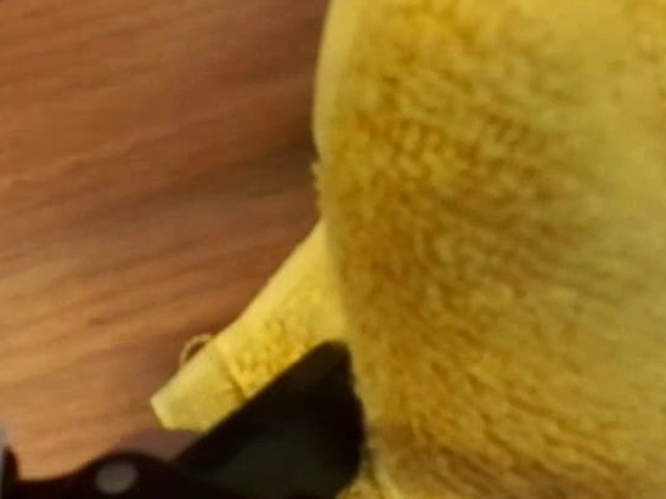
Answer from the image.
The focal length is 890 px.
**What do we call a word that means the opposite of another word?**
A word that means the opposite of another is called an antonym.

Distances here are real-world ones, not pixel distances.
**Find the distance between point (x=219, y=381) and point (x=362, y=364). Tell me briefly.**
Straight line: 27mm.

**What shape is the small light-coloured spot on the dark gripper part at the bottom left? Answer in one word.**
Round

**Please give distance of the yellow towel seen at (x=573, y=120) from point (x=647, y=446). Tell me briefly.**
Estimated: 50mm.

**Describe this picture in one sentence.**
A fuzzy yellow cloth lies on a brown wooden surface, with a dark gripper part reaching in at the bottom left.

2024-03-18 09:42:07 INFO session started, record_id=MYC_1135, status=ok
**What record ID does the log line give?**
MYC_1135

